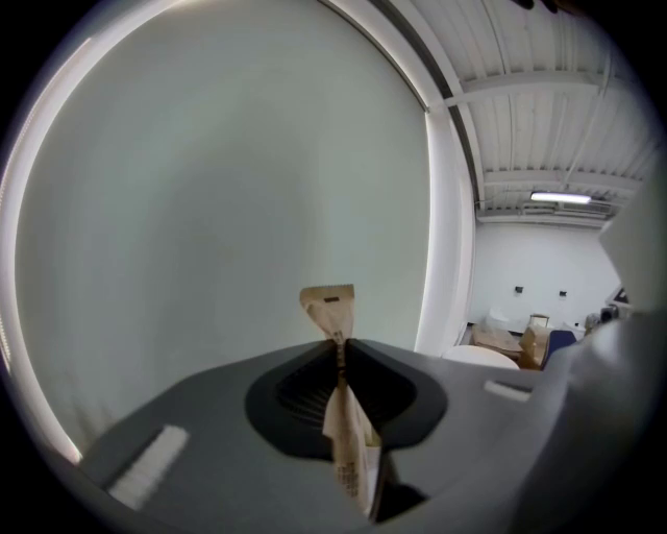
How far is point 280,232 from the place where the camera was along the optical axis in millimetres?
269

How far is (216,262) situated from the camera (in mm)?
200

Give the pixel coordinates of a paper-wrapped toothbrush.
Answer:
[349,448]

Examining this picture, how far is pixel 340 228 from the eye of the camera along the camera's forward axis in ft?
1.21

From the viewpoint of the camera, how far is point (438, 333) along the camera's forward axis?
841 millimetres

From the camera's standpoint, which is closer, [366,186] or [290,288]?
[290,288]

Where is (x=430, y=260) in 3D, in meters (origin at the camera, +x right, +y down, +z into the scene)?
(0.605, -0.033, 0.916)

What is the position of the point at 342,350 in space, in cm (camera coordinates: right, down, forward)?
(0.4, 5.9, 10.1)

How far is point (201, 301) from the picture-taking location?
187mm

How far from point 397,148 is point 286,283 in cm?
70.7

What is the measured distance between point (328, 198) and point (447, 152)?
118.1 centimetres

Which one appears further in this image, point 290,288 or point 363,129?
point 363,129

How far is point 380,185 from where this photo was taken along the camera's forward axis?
0.48 meters

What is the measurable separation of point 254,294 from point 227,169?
209mm

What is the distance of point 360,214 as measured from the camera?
16.36 inches

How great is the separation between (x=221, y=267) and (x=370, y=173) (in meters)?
0.46

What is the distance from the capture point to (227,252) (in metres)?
0.21

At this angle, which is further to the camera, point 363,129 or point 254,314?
point 363,129
